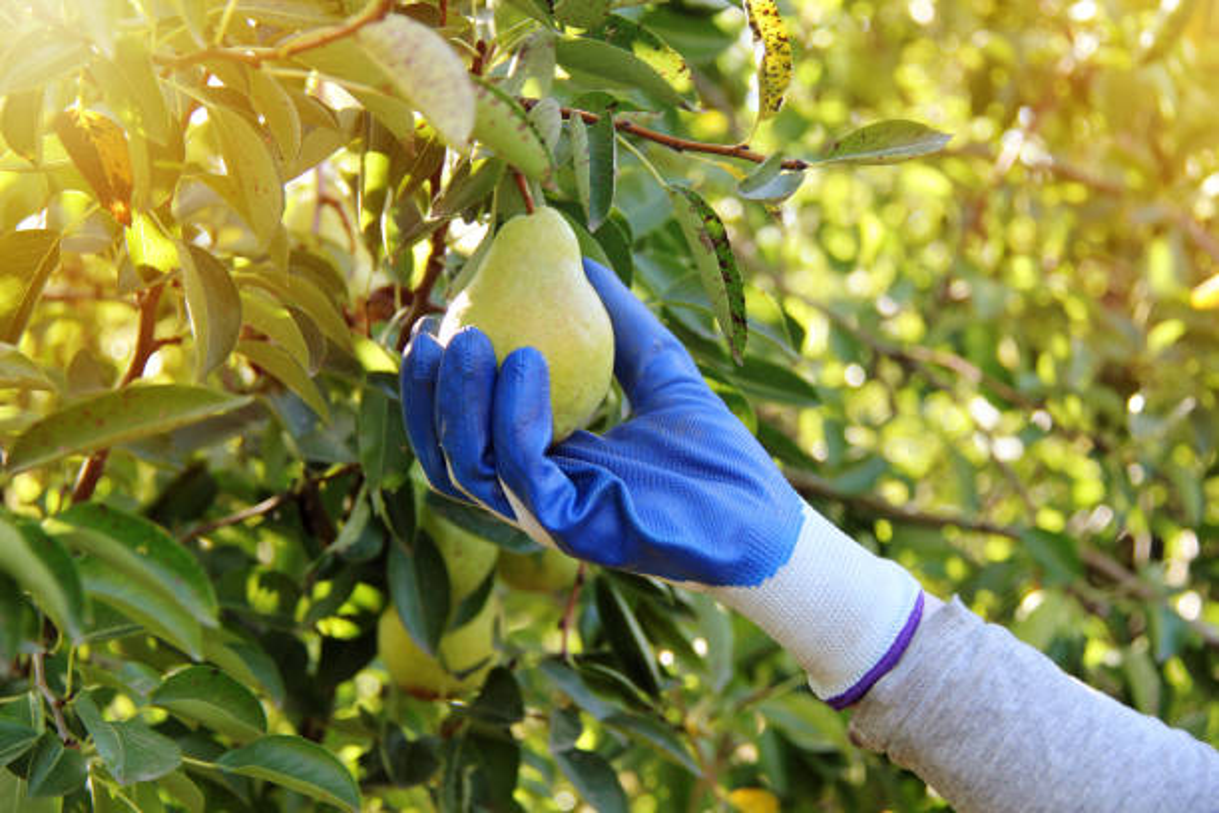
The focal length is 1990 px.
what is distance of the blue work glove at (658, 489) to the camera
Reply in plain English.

Close to 74.9 centimetres.

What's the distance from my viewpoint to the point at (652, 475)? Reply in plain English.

Maybe 75.1 centimetres.

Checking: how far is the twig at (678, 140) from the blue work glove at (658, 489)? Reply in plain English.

Looks like 13.0 centimetres.

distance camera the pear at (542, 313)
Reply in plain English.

It's 72.1 centimetres away.

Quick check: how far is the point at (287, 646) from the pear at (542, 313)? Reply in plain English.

About 29.2 centimetres, straight-line.

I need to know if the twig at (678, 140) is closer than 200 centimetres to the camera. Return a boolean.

True

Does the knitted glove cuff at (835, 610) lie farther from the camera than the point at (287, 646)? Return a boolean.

False

